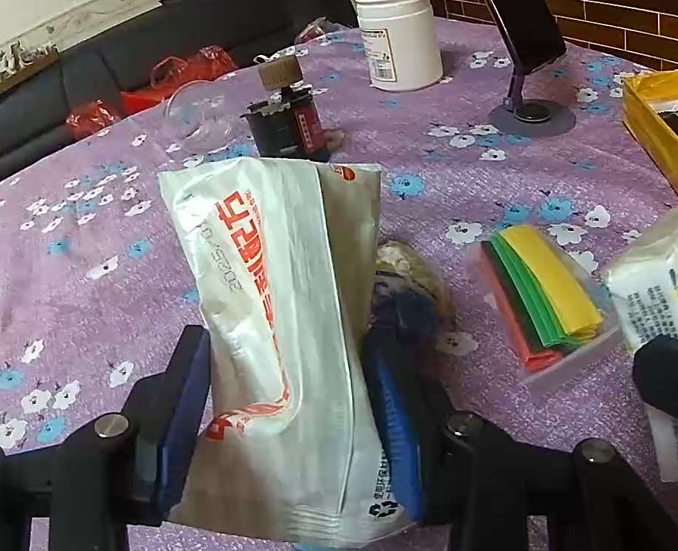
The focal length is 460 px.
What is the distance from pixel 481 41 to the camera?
516 millimetres

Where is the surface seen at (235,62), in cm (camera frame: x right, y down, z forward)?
(-31.9, -66.9, 130.4)

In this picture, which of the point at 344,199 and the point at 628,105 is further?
the point at 628,105

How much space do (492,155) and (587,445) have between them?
296 millimetres

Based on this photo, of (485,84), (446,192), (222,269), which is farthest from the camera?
(485,84)

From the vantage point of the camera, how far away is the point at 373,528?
0.305ft

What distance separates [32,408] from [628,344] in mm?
292

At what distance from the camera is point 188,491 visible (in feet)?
0.306

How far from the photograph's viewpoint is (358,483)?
8.9cm

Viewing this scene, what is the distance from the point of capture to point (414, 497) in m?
0.075

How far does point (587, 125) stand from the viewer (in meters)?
0.341

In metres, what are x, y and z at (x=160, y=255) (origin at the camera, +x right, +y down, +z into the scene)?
(-0.130, -0.013, 0.318)

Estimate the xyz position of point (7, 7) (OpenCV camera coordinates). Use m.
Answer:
(-1.149, -0.910, 1.071)

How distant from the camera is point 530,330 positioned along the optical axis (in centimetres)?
18.8

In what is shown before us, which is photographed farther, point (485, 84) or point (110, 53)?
point (110, 53)

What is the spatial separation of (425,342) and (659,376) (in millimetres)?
135

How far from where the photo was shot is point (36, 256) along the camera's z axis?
1.171 ft

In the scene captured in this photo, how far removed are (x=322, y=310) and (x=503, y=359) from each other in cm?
13.5

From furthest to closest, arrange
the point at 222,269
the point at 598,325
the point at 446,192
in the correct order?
the point at 446,192 → the point at 598,325 → the point at 222,269

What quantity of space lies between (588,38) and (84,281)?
112.9 centimetres

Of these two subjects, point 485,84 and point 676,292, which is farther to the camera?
point 485,84

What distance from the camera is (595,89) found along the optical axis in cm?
38.0

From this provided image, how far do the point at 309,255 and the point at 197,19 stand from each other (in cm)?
152.1
